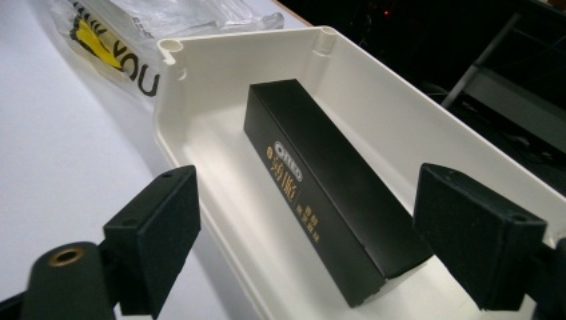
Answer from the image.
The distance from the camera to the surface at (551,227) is 0.212 meters.
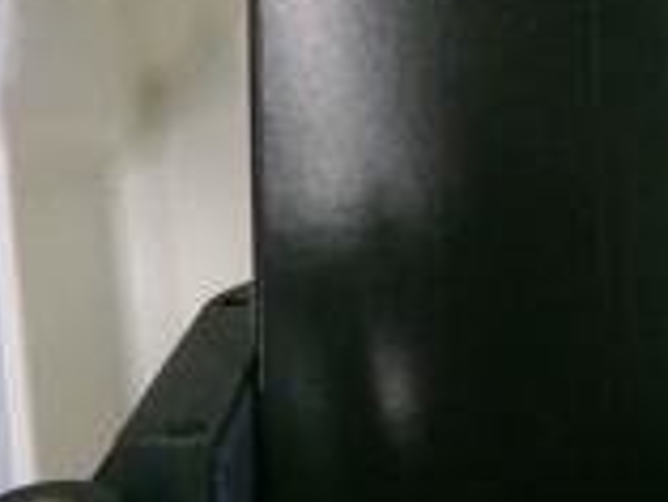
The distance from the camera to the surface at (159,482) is 0.071 meters.
